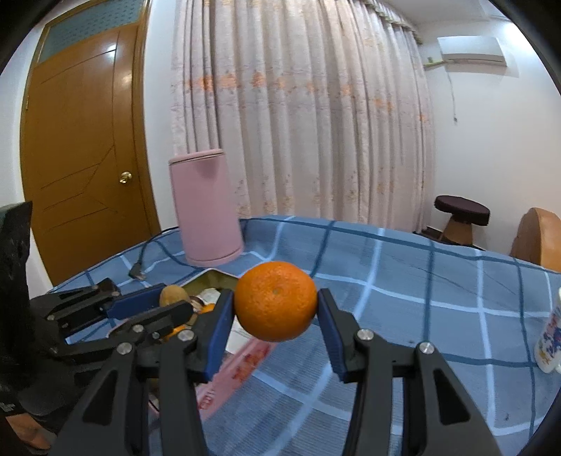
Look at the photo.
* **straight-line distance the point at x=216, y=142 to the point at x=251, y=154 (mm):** 202
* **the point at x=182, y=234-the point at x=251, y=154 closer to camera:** point at x=182, y=234
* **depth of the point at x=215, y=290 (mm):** 338
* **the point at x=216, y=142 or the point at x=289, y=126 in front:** point at x=216, y=142
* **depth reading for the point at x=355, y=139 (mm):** 1287
